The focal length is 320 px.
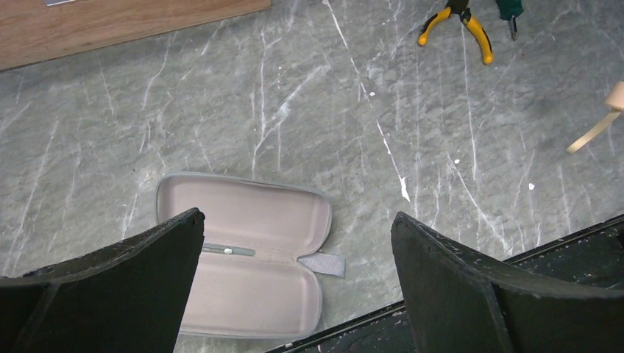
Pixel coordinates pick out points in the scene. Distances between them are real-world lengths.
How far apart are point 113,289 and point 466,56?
52.2cm

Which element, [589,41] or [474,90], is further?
[589,41]

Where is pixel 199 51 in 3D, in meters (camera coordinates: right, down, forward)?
(-0.147, -0.166, 0.413)

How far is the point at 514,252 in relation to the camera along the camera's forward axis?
15.35 inches

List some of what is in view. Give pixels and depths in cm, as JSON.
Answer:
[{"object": "open pink case", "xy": [243, 251], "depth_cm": 35.1}]

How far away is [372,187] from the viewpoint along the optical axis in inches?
15.39

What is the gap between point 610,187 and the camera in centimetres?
43.4

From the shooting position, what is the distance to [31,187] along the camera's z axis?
0.341m

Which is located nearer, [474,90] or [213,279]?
[213,279]

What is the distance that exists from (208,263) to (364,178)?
0.206 metres

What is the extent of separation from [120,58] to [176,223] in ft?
1.233

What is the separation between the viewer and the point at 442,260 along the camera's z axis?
0.301 feet

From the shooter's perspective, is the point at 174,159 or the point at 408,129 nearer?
the point at 174,159

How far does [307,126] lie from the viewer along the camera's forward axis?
1.320 feet

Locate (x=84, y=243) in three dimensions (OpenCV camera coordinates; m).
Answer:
(-0.240, 0.069, 0.332)

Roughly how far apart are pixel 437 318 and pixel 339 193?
290 mm

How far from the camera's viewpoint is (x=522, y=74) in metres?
0.471

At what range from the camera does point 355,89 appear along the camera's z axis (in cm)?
42.7
